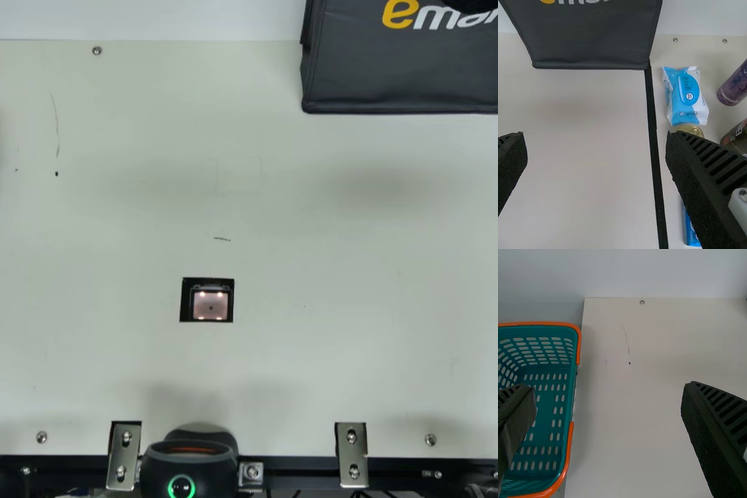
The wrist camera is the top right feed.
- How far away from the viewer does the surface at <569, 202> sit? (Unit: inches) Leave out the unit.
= 15.6
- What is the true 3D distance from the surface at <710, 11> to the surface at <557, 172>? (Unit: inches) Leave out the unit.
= 21.5
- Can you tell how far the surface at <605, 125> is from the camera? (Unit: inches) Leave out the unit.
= 18.4
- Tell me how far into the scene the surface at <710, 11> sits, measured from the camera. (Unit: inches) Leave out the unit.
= 21.1
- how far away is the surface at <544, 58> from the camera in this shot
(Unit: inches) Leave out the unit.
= 19.5
